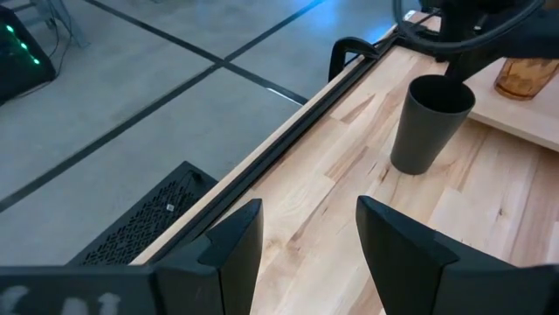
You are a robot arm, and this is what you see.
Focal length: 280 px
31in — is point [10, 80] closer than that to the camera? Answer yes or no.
No

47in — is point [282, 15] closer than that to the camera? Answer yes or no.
No

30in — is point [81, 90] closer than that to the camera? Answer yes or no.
No

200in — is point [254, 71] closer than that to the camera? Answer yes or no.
Yes

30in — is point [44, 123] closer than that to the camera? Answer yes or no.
No

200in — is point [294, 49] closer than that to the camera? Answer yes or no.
Yes

